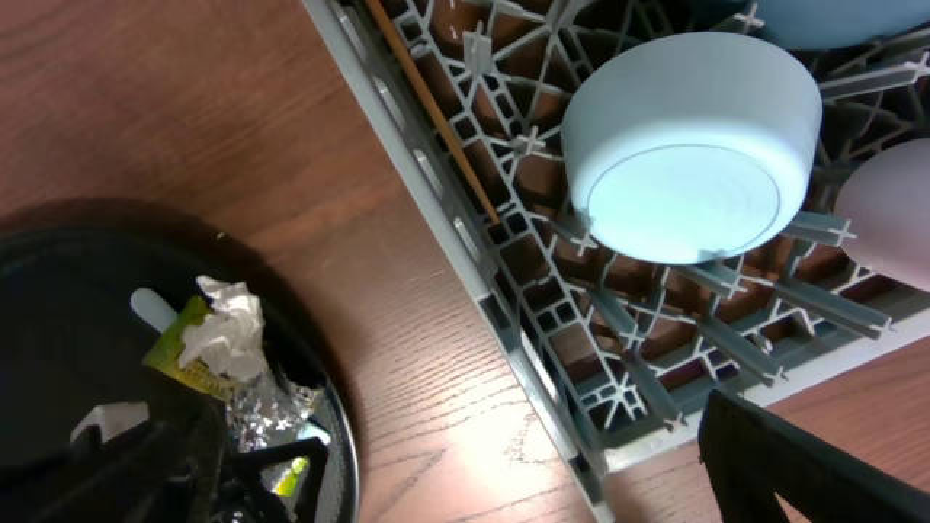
Prompt: How far must I translate sideways so my jaws align with the pebbled round black tray at (76, 339)? I need it in mm. Return JSON. Use signs: + is left.
Response: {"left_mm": 287}

Prompt: Are my finger tips less than 270 millimeters off from the white bowl at (692, 118)? Return JSON.
Response: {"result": true}

Prompt: Along the gripper's pointing direction, how far is the fingertip plane from the pebbled round black tray at (76, 339)? I need it in mm. Return JSON.
Response: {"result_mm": 217}

